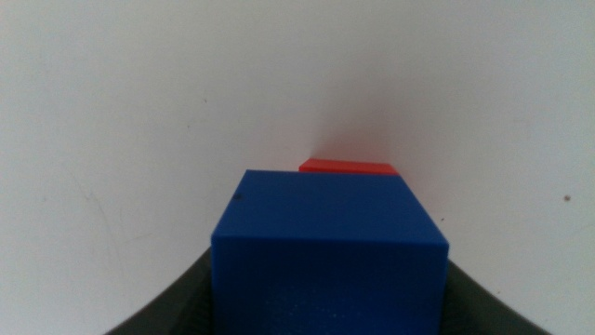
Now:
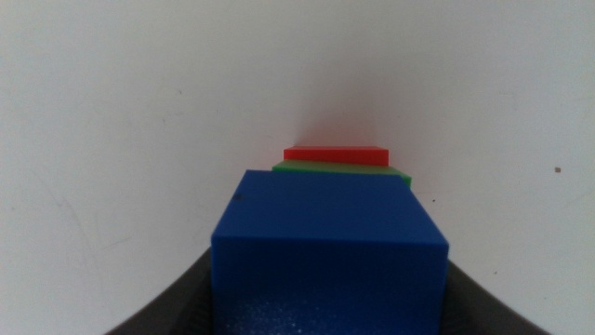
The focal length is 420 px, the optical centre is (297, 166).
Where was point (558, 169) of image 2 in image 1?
[567, 198]
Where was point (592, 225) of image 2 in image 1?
out of view
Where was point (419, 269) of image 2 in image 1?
on the gripper
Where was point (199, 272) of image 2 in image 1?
on the gripper
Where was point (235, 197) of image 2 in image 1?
on the gripper
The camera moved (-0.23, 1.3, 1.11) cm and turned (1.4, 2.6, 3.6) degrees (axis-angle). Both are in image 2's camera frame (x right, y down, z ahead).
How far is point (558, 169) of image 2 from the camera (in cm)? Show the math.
Match in image 1: (567, 198)
Lens distortion: small
With the camera's turn undone = (567, 198) rotated by (-1.4, -2.6, -3.6) degrees = (543, 191)
Parallax in y = 191 - 169 = 22 px
Pixels from centre = 191 - 166 = 25 px
Depth = (focal length · move down - pixels from centre · move ahead) / parallax = (420 · 1.3 - 25 · 1.11) / 22 = (546 - 27.75) / 22 = 518.25 / 22 = 23.6 cm
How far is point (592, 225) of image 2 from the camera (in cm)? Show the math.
Match in image 1: out of view, so can't triangulate
Depth ≈ 24.3 cm
